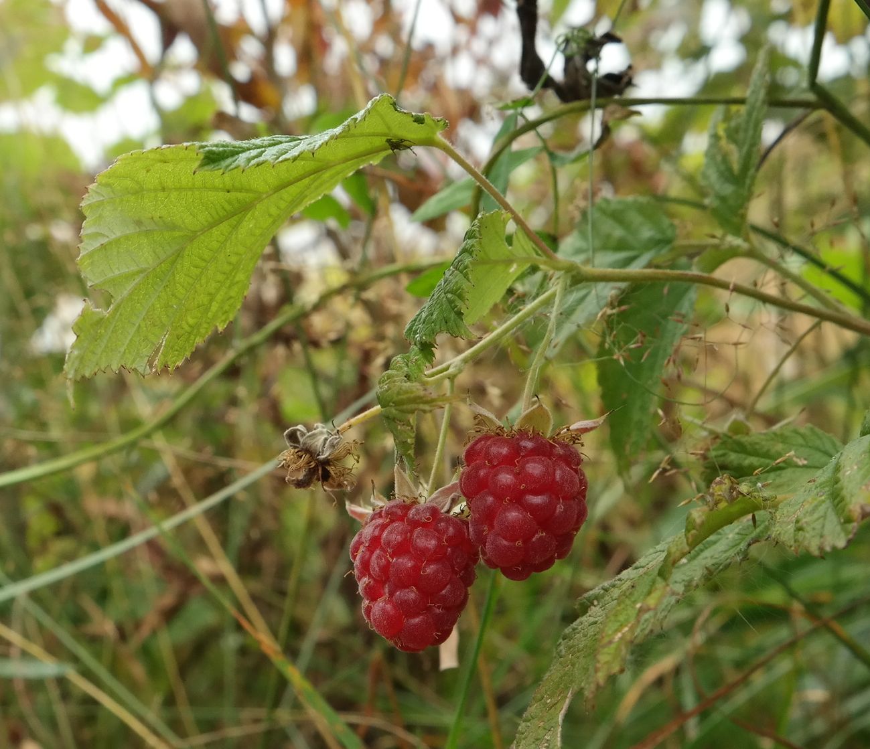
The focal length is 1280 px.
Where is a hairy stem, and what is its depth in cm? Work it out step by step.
Location: (544, 345)
Endpoints: (523, 409), (564, 276)
Apparent size = √((564 − 523)² + (409 − 276)²) = 139 px
Physical size ≈ 1.7 cm
Distance = focal length × physical size / apparent size = 1280 × 1.7 / 139 = 15.7 cm
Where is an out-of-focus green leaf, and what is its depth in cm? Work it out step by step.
Location: (625, 623)
Endpoints: (514, 745), (765, 515)
Apparent size = √((765 − 514)² + (745 − 515)²) = 340 px
Physical size ≈ 4.0 cm
Distance = focal length × physical size / apparent size = 1280 × 4.0 / 340 = 15.1 cm
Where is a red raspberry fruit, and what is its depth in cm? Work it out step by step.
Location: (524, 499)
Endpoints: (517, 433), (529, 574)
Apparent size = √((529 − 517)² + (574 − 433)²) = 142 px
Physical size ≈ 1.7 cm
Distance = focal length × physical size / apparent size = 1280 × 1.7 / 142 = 15.3 cm
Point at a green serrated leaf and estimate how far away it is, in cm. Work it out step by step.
Location: (203, 231)
Endpoints: (65, 369), (392, 98)
Apparent size = √((392 − 65)² + (369 − 98)²) = 425 px
Physical size ≈ 5.5 cm
Distance = focal length × physical size / apparent size = 1280 × 5.5 / 425 = 16.6 cm
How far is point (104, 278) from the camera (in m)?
0.166
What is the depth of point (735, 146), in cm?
19.7
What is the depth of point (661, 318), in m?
0.192
